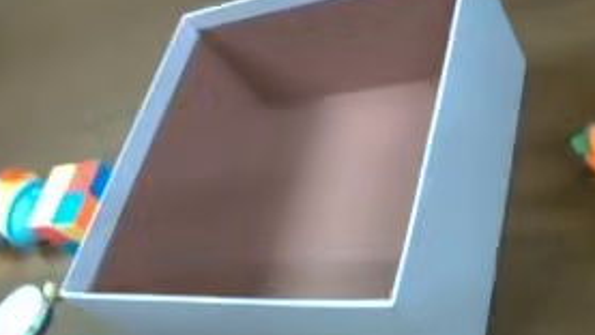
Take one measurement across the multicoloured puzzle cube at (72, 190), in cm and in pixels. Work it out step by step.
Real size: about 6.1 cm
Opposite edges: (51, 242), (84, 161)
Size in the image = sqrt((84 - 51)^2 + (242 - 161)^2) = 87 px
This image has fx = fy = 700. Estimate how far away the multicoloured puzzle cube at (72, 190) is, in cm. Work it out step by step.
Depth = focal length * real size / size in the image = 700 * 6.1 / 87 = 49.1 cm
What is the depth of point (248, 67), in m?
0.456
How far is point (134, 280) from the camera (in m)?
0.382
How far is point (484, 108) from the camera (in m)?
0.337
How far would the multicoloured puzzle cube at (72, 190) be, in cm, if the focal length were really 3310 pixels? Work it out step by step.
Depth = focal length * real size / size in the image = 3310 * 6.1 / 87 = 232.1 cm
